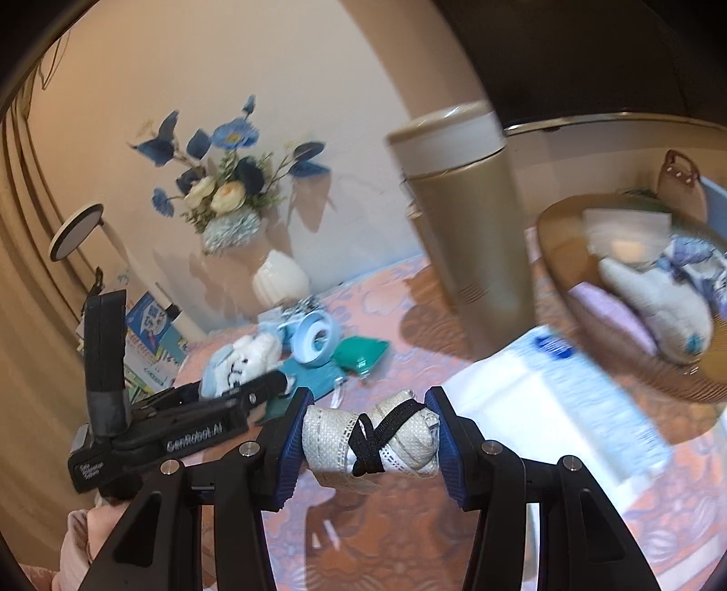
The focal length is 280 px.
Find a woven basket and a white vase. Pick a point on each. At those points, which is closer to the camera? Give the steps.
Woven basket: pixel (573, 261), depth ~ 22.3 cm
White vase: pixel (280, 282), depth ~ 42.7 cm
Compare the depths: 22.3 < 42.7
Answer: woven basket
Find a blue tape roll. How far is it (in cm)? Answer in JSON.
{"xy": [314, 339], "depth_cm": 36.5}
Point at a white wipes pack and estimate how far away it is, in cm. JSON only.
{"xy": [545, 400], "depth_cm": 12.5}
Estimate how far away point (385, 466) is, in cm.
9.4
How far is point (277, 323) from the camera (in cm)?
37.1
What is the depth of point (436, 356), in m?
0.265
